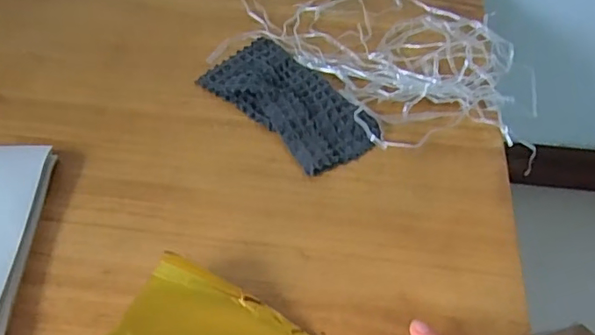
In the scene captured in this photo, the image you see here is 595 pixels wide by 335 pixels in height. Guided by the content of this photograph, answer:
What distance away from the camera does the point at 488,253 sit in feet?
1.473

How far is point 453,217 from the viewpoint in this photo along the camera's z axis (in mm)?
473

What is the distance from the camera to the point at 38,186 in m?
0.461

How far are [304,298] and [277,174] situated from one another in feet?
0.414

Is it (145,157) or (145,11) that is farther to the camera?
(145,11)

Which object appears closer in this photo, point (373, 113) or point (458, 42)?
point (373, 113)

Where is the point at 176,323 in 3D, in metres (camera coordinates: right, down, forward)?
(-0.090, 0.116, 0.398)

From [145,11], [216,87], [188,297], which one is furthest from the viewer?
[145,11]

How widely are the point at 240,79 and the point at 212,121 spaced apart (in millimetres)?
54

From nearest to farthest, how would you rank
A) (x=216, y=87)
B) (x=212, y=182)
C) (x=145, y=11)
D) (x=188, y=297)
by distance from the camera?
1. (x=188, y=297)
2. (x=212, y=182)
3. (x=216, y=87)
4. (x=145, y=11)

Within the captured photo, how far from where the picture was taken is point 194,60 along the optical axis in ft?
1.930

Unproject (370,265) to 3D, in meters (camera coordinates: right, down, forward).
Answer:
(0.061, 0.081, 0.443)

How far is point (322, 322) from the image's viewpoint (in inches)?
16.28

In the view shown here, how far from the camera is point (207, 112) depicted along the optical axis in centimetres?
54.5

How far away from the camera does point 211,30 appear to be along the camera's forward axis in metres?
0.621

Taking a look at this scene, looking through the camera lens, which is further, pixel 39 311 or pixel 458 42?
pixel 458 42

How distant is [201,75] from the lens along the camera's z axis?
0.572 m

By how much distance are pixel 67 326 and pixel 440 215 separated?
31.9 centimetres

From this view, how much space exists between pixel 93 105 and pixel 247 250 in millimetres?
236

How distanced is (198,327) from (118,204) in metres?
0.142

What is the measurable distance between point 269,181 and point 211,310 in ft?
0.455

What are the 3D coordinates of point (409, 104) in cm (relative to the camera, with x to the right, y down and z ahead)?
(11.3, -6.4, 54.2)

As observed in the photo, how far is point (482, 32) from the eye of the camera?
0.626 metres
